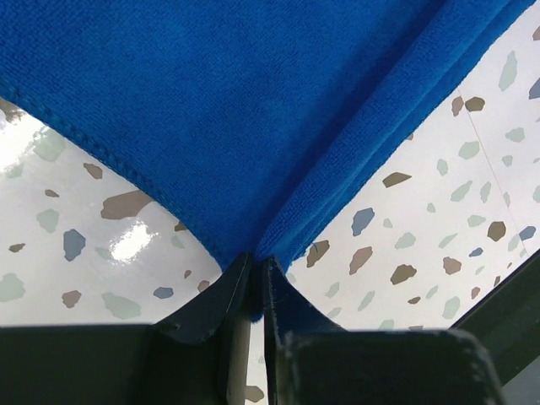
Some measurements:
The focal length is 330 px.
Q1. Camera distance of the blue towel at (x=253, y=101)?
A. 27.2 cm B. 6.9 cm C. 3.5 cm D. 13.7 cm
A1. D

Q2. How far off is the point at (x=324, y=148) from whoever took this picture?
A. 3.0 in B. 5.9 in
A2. B

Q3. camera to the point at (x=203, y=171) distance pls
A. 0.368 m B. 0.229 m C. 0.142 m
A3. C

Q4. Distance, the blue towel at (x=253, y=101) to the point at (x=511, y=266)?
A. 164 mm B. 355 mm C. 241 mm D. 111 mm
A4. C

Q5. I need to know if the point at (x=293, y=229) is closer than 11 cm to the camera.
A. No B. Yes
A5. A

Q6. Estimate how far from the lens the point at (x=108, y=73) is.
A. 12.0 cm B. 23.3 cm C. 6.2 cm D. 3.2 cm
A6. A

